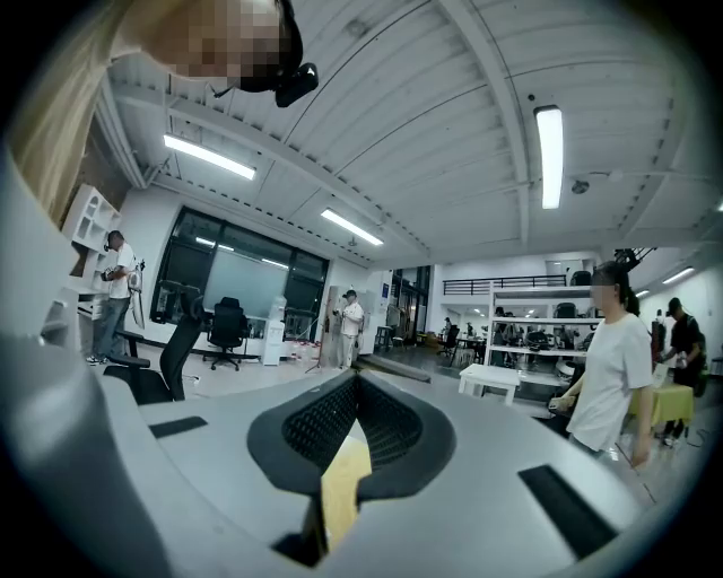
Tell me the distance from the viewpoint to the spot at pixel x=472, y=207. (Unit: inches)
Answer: 99.2 in
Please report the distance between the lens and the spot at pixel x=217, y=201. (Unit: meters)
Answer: 3.319 m
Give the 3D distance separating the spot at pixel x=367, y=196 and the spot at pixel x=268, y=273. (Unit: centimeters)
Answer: 328.6 cm
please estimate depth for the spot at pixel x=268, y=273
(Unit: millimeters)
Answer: 4389 mm
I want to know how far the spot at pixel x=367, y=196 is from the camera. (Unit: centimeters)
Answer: 292.8 cm
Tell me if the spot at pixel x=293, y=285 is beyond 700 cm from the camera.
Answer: no
